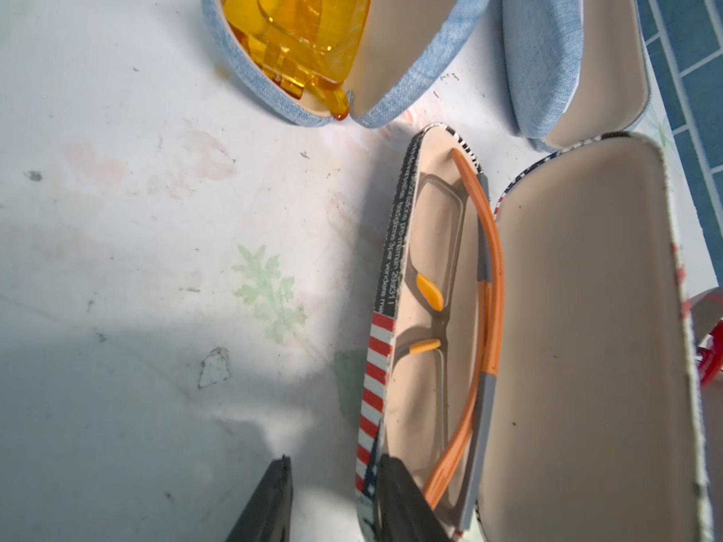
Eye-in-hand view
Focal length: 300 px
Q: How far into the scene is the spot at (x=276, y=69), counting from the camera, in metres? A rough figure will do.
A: 0.11 m
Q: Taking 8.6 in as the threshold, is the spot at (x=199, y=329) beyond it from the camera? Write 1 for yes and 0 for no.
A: 0
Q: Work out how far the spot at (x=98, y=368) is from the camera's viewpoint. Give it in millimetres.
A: 79 mm
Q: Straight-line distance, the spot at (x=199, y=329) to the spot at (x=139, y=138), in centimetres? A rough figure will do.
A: 6 cm
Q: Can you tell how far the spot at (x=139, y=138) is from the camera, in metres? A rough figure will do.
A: 0.10 m
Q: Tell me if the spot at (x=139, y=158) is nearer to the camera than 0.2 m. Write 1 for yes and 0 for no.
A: 1
